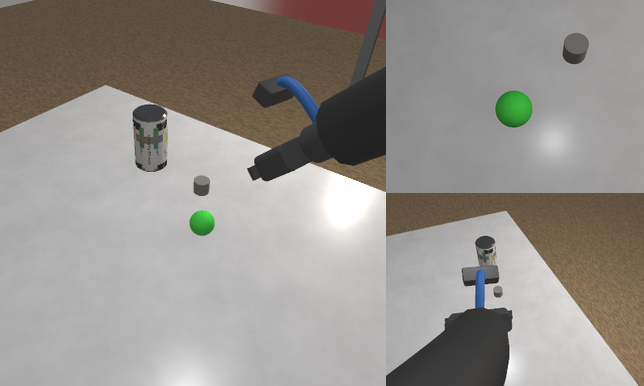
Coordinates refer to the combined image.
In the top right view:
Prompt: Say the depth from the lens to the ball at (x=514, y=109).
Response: 233 millimeters

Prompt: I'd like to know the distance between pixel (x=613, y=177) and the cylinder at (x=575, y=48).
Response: 156 millimeters

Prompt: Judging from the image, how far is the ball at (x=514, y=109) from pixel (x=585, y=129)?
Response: 93 millimeters

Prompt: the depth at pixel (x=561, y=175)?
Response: 244 millimeters

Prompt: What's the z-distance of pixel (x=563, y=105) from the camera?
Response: 270 millimeters

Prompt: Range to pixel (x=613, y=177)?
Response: 235 millimeters

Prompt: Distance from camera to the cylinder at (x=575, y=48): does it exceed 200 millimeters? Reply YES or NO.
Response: YES

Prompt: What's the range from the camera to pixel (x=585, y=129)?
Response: 256 millimeters

